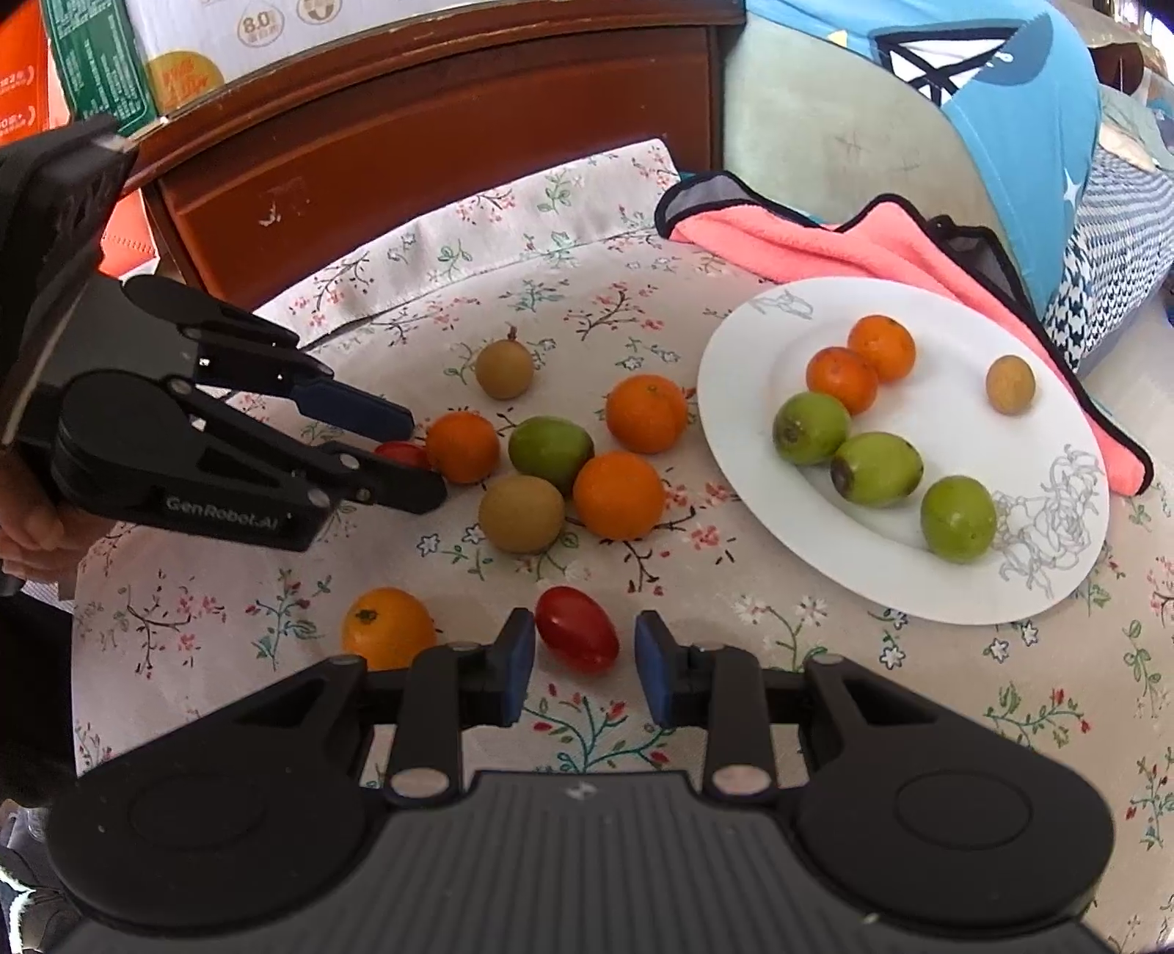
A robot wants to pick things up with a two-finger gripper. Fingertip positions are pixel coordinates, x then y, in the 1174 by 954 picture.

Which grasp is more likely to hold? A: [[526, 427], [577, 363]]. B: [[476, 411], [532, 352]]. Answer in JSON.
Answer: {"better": "B", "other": "misses"}

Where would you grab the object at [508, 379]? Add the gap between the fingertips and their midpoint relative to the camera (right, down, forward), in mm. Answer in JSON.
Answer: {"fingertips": [[441, 373], [583, 390]], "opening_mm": 75, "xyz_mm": [-33, -53, 251]}

